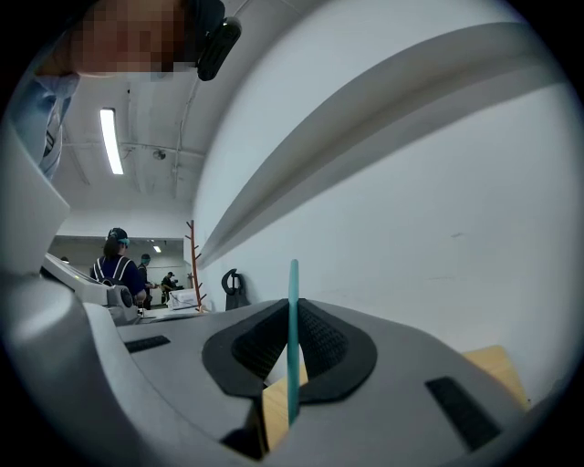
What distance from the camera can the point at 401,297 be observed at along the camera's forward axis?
11.17 inches

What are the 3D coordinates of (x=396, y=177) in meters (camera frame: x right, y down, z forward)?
(0.274, -0.143, 0.303)

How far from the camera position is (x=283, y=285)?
2.026 feet

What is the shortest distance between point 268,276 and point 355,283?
46.1 centimetres

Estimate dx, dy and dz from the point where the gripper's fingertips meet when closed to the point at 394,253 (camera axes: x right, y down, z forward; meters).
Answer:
(0.270, 0.004, 0.202)

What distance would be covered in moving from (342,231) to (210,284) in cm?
217.6

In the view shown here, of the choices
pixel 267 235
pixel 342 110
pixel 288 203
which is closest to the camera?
pixel 342 110

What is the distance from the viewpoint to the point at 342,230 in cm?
42.0

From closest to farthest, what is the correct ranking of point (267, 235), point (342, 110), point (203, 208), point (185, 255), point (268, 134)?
point (342, 110), point (268, 134), point (267, 235), point (203, 208), point (185, 255)

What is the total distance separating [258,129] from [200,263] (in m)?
2.63

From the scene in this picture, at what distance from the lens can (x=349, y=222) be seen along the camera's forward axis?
0.41 meters

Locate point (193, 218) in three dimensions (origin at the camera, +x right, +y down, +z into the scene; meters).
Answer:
(-1.979, -0.252, 2.396)

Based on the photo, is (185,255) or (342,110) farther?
(185,255)

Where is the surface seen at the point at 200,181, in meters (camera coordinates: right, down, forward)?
(-1.532, -0.826, 1.949)

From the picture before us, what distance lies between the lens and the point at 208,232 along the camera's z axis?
112.9cm

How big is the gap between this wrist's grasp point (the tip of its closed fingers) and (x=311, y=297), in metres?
0.45

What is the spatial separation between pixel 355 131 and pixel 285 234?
1.595 feet

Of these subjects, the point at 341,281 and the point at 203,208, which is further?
the point at 203,208

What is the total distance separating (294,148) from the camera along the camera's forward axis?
436mm

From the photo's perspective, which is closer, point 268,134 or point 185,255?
point 268,134

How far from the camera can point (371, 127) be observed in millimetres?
338

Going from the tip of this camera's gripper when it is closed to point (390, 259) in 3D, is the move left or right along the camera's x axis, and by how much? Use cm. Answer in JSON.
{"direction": "right", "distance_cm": 26.1}

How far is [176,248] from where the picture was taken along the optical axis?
17.893 feet

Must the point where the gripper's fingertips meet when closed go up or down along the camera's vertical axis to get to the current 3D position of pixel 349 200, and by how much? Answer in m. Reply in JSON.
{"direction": "up", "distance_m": 0.149}

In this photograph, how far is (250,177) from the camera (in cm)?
53.5

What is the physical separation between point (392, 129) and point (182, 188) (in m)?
3.58

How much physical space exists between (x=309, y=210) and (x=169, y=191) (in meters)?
3.95
